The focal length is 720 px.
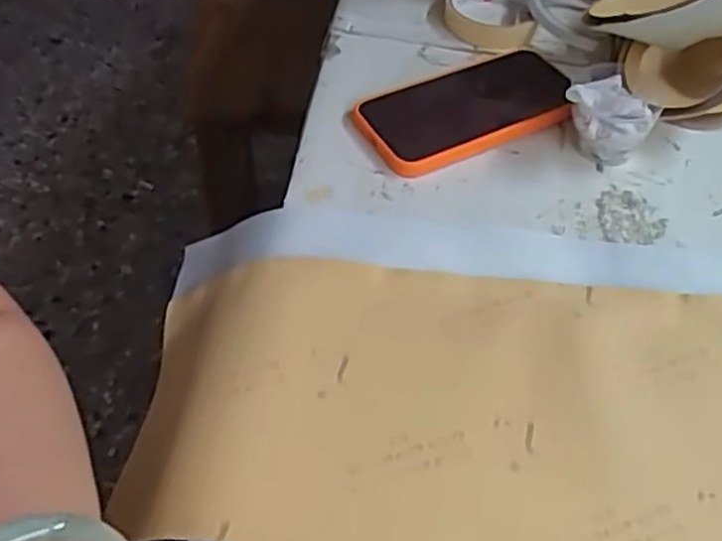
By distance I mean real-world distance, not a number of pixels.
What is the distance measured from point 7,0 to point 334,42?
1.622 meters

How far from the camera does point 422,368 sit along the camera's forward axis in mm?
386

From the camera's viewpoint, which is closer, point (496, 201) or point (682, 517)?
point (682, 517)

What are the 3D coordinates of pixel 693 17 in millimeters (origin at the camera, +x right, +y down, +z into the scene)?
(230, -175, 467)

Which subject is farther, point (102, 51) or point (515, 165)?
point (102, 51)

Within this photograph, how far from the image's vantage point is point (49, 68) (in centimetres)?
174.7

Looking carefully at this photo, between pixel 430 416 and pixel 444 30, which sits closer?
pixel 430 416

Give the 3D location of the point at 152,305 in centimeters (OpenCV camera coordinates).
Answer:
(-35.9, 5.6, 132.4)

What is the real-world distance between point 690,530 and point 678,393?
7.3 centimetres

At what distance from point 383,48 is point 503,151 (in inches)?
6.06

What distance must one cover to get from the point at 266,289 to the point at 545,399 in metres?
0.163

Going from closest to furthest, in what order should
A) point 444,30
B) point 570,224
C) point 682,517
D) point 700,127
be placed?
point 682,517 < point 570,224 < point 700,127 < point 444,30

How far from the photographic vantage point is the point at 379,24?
0.601 metres

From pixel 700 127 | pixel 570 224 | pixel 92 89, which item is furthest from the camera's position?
pixel 92 89

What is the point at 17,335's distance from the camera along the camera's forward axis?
13.17 inches

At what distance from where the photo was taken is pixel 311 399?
378mm

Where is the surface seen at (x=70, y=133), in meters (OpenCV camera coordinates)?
(-0.609, -0.296, 1.582)

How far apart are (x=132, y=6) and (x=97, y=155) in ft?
1.720

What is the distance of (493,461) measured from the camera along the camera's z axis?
0.353 m

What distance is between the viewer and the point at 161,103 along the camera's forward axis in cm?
165.1

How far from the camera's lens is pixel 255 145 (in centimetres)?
144.0

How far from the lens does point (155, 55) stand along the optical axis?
1.728 metres

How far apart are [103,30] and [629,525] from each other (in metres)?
1.804
